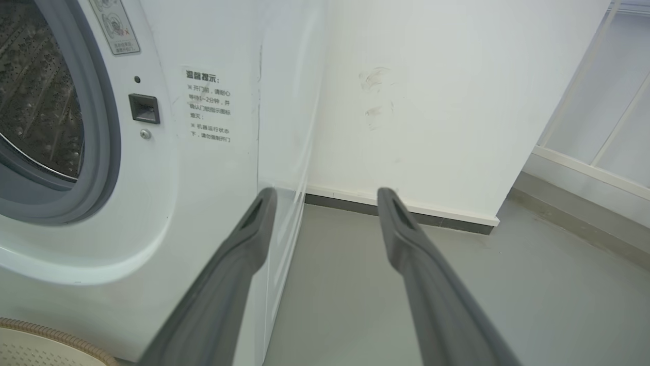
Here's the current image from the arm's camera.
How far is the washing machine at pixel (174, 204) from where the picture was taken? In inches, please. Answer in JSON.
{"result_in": 9.1}
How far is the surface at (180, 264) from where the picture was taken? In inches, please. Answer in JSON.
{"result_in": 10.7}
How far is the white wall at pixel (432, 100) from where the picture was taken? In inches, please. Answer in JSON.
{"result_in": 29.9}
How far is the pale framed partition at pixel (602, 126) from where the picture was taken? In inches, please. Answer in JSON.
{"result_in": 43.4}
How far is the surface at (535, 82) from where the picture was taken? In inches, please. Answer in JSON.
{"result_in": 27.8}
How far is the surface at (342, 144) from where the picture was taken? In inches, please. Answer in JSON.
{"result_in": 33.6}
